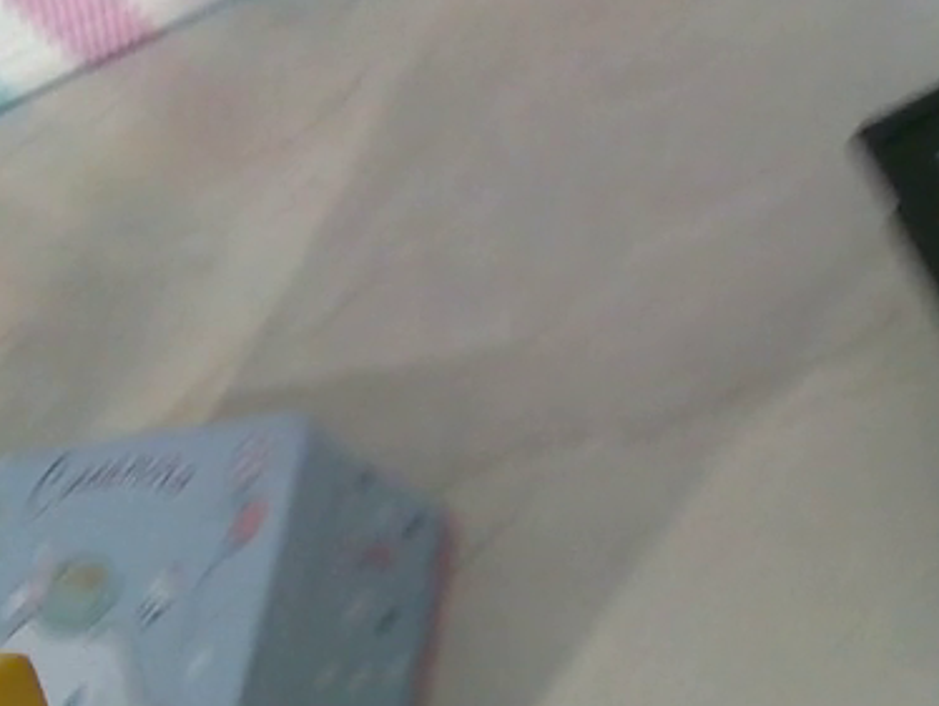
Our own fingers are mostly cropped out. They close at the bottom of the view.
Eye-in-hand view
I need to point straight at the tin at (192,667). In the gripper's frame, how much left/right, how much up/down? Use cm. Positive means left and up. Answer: [8.6, -11.8]
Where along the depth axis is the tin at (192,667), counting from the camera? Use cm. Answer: 25.3
